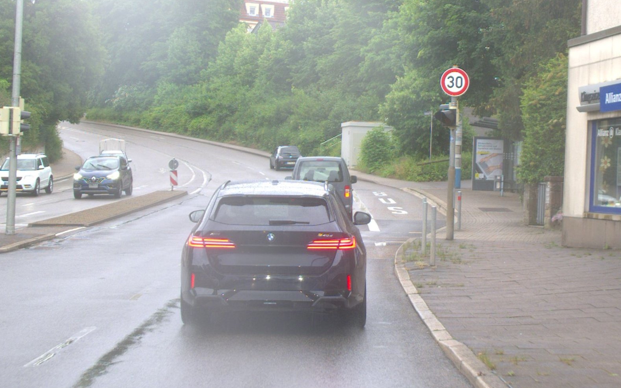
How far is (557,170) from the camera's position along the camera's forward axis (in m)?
34.3

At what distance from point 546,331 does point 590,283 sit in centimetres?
430

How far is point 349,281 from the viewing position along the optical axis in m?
12.6

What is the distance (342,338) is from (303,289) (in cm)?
61

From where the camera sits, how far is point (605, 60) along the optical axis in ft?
80.9

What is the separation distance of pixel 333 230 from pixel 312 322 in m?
0.86

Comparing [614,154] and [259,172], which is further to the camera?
[614,154]

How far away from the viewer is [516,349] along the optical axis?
36.3ft

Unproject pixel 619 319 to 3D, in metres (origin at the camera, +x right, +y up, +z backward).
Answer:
(3.13, -1.27, -13.76)

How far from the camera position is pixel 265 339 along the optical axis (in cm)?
1252

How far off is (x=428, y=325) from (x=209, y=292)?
2716 mm

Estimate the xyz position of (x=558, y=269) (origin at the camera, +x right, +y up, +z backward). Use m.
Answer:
(3.55, -1.07, -19.43)

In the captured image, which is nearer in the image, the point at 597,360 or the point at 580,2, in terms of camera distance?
the point at 597,360

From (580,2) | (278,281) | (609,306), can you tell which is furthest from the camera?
(580,2)

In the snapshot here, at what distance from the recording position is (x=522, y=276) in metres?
18.8

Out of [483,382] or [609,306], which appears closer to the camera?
[483,382]

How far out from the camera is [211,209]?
1259 cm

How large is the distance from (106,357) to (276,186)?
7.25ft

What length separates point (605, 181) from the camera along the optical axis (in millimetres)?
24685

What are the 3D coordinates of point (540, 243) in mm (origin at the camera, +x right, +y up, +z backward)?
(4384, -940, -25857)

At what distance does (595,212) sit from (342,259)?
13237 mm

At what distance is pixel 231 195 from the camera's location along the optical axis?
41.4 feet

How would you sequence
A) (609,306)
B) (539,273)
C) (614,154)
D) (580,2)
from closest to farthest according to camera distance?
1. (609,306)
2. (539,273)
3. (614,154)
4. (580,2)
